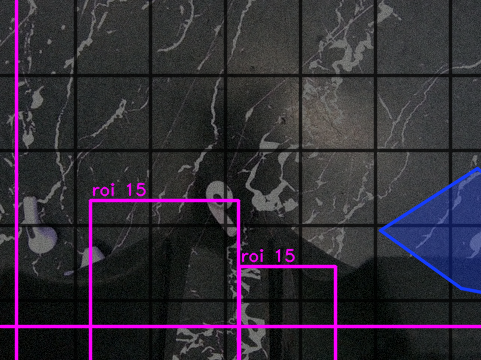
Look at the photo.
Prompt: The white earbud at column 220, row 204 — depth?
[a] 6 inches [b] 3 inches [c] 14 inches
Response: a

